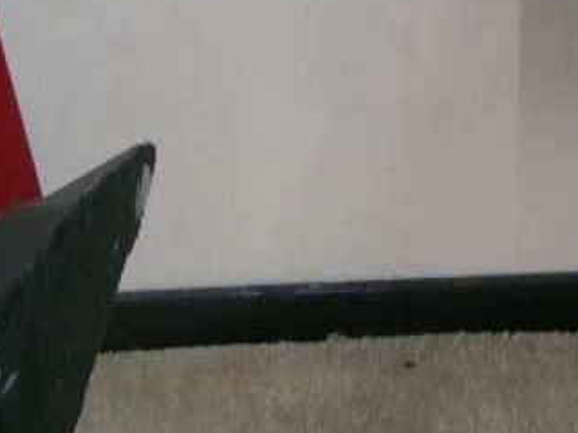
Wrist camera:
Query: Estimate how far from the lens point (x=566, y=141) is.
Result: 0.477 m
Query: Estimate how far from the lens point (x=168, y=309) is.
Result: 0.591 m
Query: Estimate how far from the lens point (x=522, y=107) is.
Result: 0.469 m
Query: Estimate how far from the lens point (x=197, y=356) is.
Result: 0.596 m
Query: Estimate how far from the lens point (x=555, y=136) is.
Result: 0.476 m
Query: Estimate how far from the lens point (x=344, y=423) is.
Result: 0.522 m
